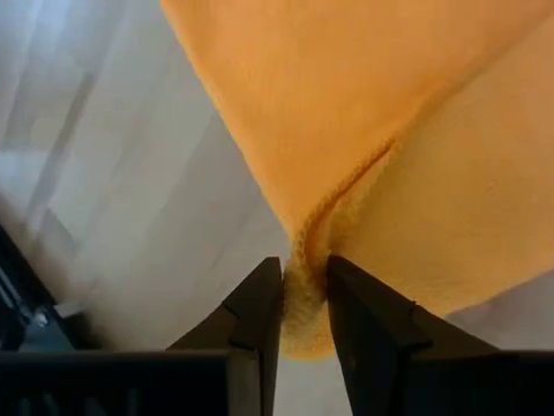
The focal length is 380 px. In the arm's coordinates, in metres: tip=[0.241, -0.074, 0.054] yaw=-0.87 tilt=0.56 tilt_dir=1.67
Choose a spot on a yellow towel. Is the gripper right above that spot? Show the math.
Yellow towel: at (426, 114)
Going straight down, the gripper lands at: (352, 248)
Gap right in the picture: about 0.030 m
Gap up in the picture: about 0.054 m
Picture right, in the arm's axes = (cos(yaw), sin(yaw)) = (cos(-0.87), sin(-0.87)) = (0.645, -0.764)
Picture up, in the arm's axes = (-sin(yaw), cos(yaw)) = (0.764, 0.645)
Move = gap right * picture right + gap up * picture up = 0.030 * (0.645, -0.764) + 0.054 * (0.764, 0.645) = (0.061, 0.012) m
Target = tip + move = (0.241, -0.074) + (0.061, 0.012) = (0.302, -0.062) m
Length of the move = sqrt(0.061^2 + 0.012^2) = 0.062 m
Lined up (within 0.02 m)? 0.062 >= 0.02, so no
